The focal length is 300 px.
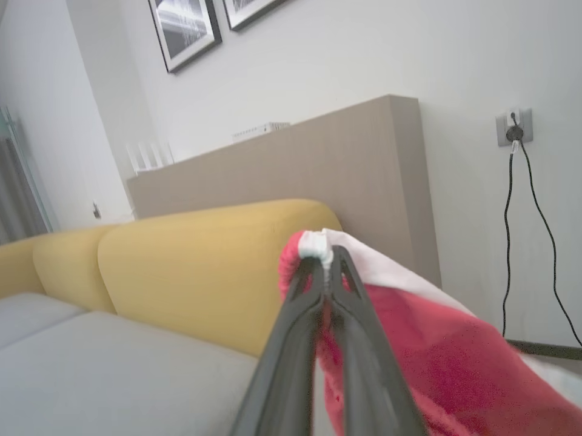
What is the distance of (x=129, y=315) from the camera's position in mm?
1308

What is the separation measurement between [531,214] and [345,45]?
0.821 m

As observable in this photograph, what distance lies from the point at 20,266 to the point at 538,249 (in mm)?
2870

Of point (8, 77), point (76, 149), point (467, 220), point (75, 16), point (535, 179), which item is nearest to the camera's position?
point (535, 179)

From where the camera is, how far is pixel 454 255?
3.145 feet

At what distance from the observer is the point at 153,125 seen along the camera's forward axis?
185.3 cm

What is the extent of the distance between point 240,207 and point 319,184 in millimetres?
247

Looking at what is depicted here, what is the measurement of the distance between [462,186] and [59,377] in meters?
1.257

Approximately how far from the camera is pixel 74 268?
5.093 feet

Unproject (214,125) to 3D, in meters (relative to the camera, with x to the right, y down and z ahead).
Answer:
(-0.375, -0.462, 1.550)

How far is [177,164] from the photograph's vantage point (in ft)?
4.450

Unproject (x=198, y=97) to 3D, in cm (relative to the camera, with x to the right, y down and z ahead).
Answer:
(-45.8, -60.6, 156.4)

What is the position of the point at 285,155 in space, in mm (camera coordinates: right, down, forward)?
(-16, -199, 971)

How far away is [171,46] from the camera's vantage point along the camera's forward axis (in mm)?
1528

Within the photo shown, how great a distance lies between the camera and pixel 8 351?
1.032m

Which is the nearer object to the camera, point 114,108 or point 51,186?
point 114,108

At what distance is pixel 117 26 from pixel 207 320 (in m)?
1.773

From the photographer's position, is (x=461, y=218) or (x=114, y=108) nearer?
(x=461, y=218)

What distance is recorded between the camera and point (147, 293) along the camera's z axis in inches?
44.38

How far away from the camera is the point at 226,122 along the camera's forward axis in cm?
149.0

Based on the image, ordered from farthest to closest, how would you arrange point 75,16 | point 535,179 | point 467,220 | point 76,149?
point 76,149 → point 75,16 → point 467,220 → point 535,179

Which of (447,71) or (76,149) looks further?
(76,149)

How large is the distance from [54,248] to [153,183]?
2.520 ft
